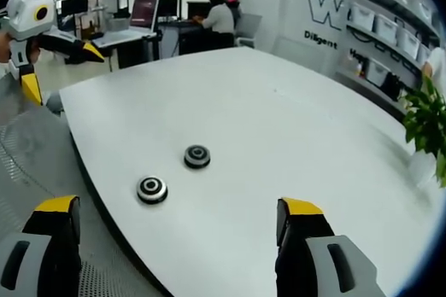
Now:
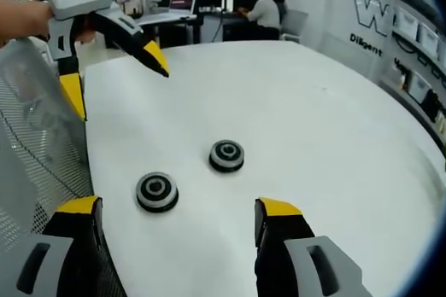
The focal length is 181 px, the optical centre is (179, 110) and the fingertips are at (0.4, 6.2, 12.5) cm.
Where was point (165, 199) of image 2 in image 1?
[159, 193]
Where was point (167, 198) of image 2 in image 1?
[160, 192]
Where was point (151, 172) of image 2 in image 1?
[144, 175]
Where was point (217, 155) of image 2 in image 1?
[190, 157]
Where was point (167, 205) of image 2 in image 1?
[160, 197]
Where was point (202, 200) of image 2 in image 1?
[184, 192]
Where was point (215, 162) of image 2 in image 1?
[189, 162]
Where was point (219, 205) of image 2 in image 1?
[197, 192]
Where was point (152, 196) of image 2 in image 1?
[149, 192]
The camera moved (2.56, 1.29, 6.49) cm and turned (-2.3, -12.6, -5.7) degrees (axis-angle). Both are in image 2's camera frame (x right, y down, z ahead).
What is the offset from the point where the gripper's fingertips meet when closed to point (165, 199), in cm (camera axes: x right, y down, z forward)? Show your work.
Match in image 1: (159, 193)
Lens distortion: too large to triangulate
Depth by eye ≈ 16.1 cm
Right of the camera ≈ -1.3 cm
Down from the camera ≈ 8.7 cm
Offset = (right, down, depth) - fingertips = (-1.3, 8.7, 16.1) - (0.4, 6.2, 12.5) = (-1.7, 2.5, 3.6) cm
Between the fingers? no
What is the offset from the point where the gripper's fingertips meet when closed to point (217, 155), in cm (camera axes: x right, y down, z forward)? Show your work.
Match in image 1: (190, 157)
Lens distortion: small
Without the rotation = (190, 157) rotated by (2.3, 12.6, 5.7) degrees = (226, 154)
Disparity in x = 226 - 217 = 9 px, too small to triangulate
Depth by eye ≈ 20.6 cm
Right of the camera ≈ 4.5 cm
Down from the camera ≈ 5.4 cm
Offset = (right, down, depth) - fingertips = (4.5, 5.4, 20.6) - (0.4, 6.2, 12.5) = (4.1, -0.8, 8.1) cm
Between the fingers? no
